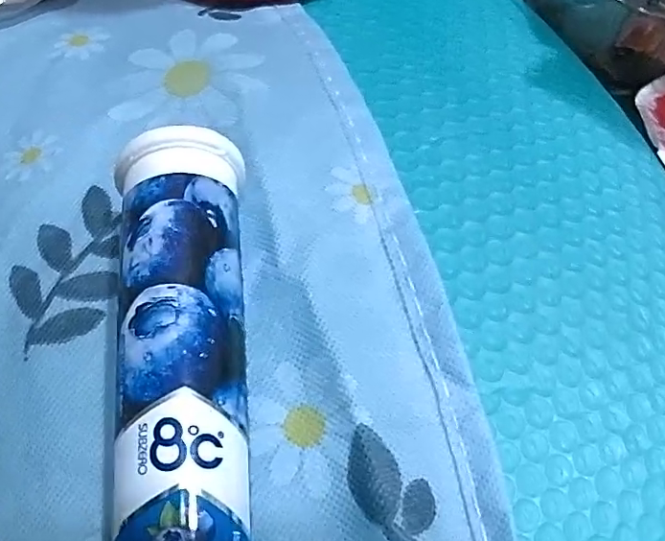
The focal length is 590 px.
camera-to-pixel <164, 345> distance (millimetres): 107
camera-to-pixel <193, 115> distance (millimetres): 174
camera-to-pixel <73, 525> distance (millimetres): 112
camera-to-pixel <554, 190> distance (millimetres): 171
